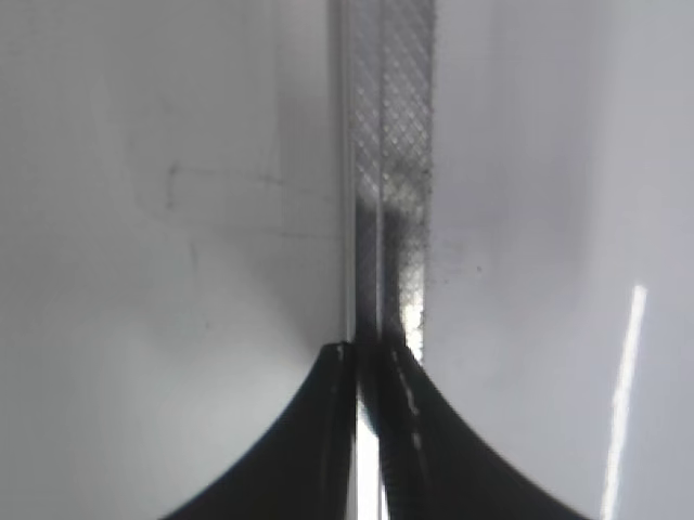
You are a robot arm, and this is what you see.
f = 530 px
Checking: how far is the spot at (642, 481) from my camera right now (mm)? A rough figure will do. Answer in JSON. Answer: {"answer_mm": 144}
How far is the spot at (645, 334) to the spot at (609, 466) (mm)? A rough figure will do. Answer in JSON. Answer: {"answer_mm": 38}
I want to know how far the spot at (324, 360) is from the camera. In mm, please. A rough figure will do. Answer in JSON. Answer: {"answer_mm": 107}
what depth is the spot at (645, 334) at
In mm, please. A rough figure will do. Answer in JSON. Answer: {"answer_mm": 131}
what is distance of the spot at (609, 466) to the camera
In mm, please. A rough figure will do. Answer in JSON. Answer: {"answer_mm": 141}
Estimate, in the real 3D scene, the distance from the spot at (441, 272) to the spot at (673, 189). In mm, please. A rough figure will do. Answer in JSON. Answer: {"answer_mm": 56}
